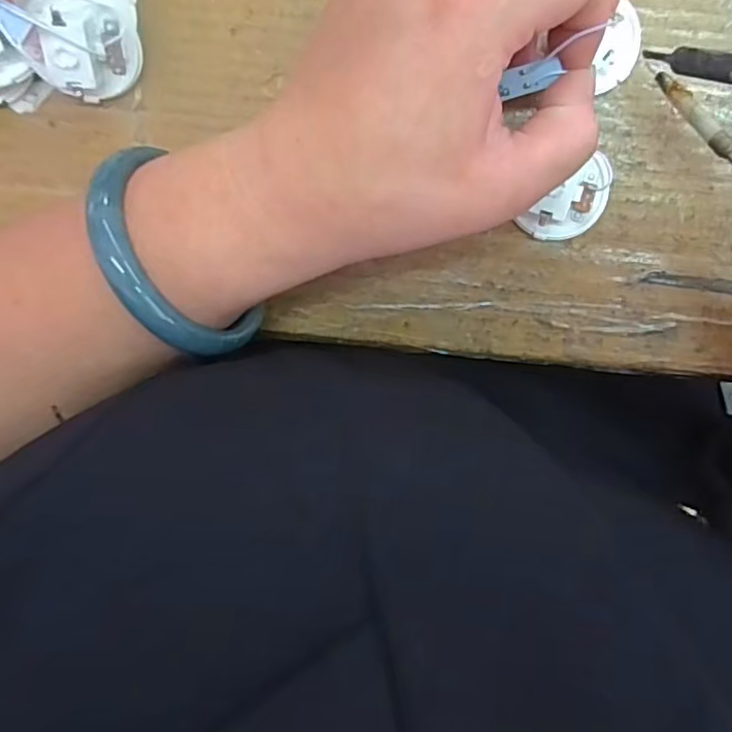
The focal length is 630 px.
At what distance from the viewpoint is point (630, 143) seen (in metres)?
0.214

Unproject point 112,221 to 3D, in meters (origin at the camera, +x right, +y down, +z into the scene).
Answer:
(-0.071, -0.044, 0.195)

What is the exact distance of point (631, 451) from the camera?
209 mm

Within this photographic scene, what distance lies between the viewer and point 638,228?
0.731 feet

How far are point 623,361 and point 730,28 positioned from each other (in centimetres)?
13.0

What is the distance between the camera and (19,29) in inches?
8.47

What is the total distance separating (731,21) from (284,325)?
205 mm

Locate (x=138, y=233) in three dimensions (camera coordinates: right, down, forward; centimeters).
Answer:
(-6.4, -4.0, 19.4)

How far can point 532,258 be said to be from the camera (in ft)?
0.770

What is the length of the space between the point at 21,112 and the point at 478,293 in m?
0.191

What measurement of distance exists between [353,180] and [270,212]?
2.7 cm

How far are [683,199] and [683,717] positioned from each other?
0.164m

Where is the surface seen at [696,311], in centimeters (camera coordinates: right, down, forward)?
(12.8, -2.1, 22.7)

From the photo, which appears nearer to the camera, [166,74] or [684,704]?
[684,704]

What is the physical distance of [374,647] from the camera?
0.143 metres

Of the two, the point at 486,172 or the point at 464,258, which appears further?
the point at 464,258

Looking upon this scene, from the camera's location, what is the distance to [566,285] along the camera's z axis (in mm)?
235

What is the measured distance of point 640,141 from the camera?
0.213m

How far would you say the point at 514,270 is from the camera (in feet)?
0.781

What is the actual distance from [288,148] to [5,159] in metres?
0.153

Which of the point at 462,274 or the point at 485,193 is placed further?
the point at 462,274
